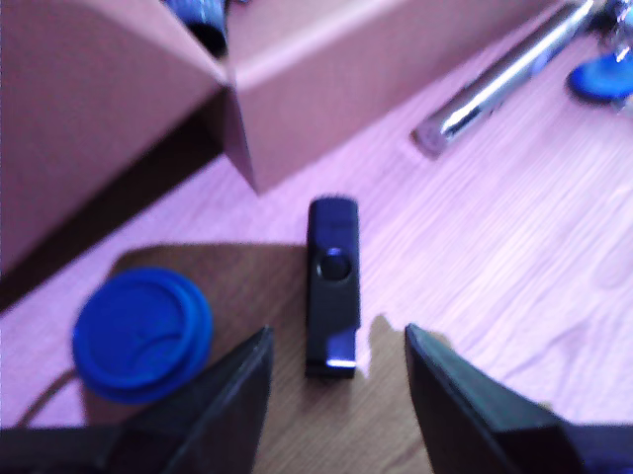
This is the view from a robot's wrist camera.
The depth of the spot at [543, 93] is 214mm.
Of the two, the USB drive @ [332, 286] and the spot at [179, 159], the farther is the spot at [179, 159].
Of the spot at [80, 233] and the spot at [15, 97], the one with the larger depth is the spot at [80, 233].
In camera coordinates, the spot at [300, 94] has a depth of 145mm.
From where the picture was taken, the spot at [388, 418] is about 156mm away.
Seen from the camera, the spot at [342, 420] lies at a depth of 155mm.
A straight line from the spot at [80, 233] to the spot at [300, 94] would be 102mm long.
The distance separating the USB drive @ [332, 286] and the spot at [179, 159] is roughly 88mm.
